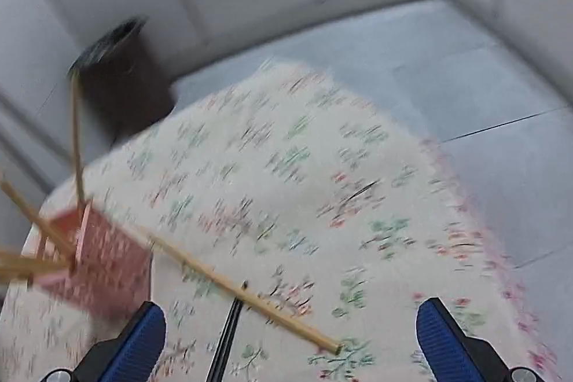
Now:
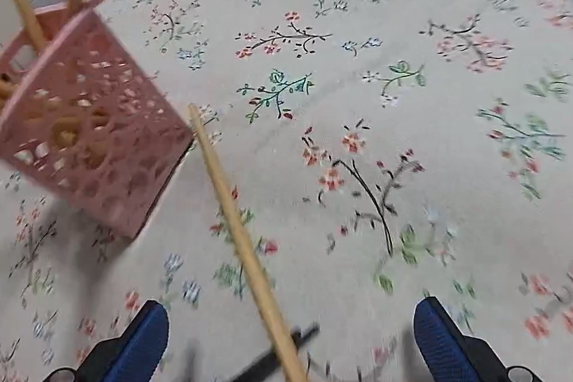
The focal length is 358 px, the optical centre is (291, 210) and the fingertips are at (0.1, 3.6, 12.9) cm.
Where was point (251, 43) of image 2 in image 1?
[152, 198]
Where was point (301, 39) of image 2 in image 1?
[175, 183]
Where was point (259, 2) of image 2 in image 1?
[143, 176]
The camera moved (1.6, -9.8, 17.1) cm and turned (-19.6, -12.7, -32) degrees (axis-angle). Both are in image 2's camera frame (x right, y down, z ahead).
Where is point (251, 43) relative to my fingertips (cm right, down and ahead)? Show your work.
Match in image 1: (152, 198)
Lens distortion: too large to triangulate
Depth ≈ 21.1 cm
Right of the camera ≈ -2.6 cm
Down from the camera ≈ -10.8 cm
From the fingertips = (right, down, depth) - fingertips = (-2.6, -10.8, 21.1) - (0.1, 3.6, 12.9) = (-2.7, -14.4, 8.2) cm
Would closing now pinch that exact spot? no
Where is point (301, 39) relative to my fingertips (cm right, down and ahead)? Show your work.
Match in image 1: (175, 183)
Lens distortion: too large to triangulate
Depth ≈ 20.2 cm
Right of the camera ≈ 0.6 cm
Down from the camera ≈ -10.5 cm
From the fingertips = (right, down, depth) - fingertips = (0.6, -10.5, 20.2) - (0.1, 3.6, 12.9) = (0.5, -14.1, 7.3) cm
Would closing now pinch that exact spot? no
